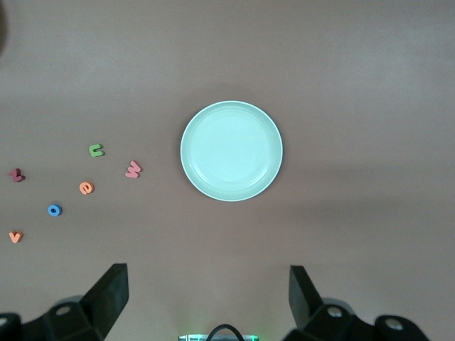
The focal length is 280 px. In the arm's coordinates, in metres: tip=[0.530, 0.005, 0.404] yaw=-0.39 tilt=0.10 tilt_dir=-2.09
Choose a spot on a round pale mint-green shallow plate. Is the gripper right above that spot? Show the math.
Round pale mint-green shallow plate: at (231, 147)
Where the gripper would land: (224, 158)
Offset right in the picture ≈ 0.014 m
Offset up in the picture ≈ 0.023 m
Picture right, in the arm's axes = (cos(yaw), sin(yaw)) = (cos(-0.39), sin(-0.39)) = (0.925, -0.380)
Picture up, in the arm's axes = (-sin(yaw), cos(yaw)) = (0.380, 0.925)
Move = offset right * picture right + offset up * picture up = 0.014 * (0.925, -0.380) + 0.023 * (0.380, 0.925) = (0.022, 0.016) m
Goal = tip + move = (0.530, 0.005) + (0.022, 0.016) = (0.552, 0.021) m
Distance to move = sqrt(0.022^2 + 0.016^2) = 0.027 m
Lined up (within 0.02 m)? 0.027 >= 0.02, so no
